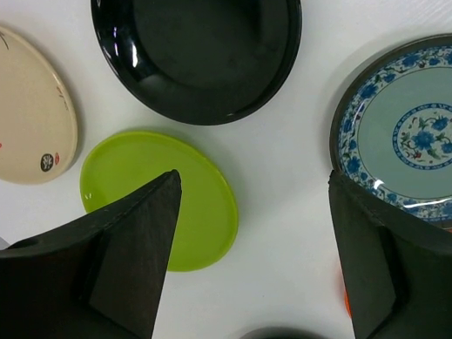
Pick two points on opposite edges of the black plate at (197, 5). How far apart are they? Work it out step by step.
Real size: about 14.9 cm
Opposite edges: (94, 26), (300, 26)
Size in pixels = 300 - 94 = 206 px
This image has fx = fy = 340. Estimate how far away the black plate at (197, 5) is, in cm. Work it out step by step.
Depth = focal length * real size / size in pixels = 340 * 14.9 / 206 = 24.6 cm
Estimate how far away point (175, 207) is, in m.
0.143
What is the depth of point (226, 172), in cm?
29.7
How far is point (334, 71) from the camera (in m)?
0.246
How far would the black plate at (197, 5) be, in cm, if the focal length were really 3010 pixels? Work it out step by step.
Depth = focal length * real size / size in pixels = 3010 * 14.9 / 206 = 217.7 cm
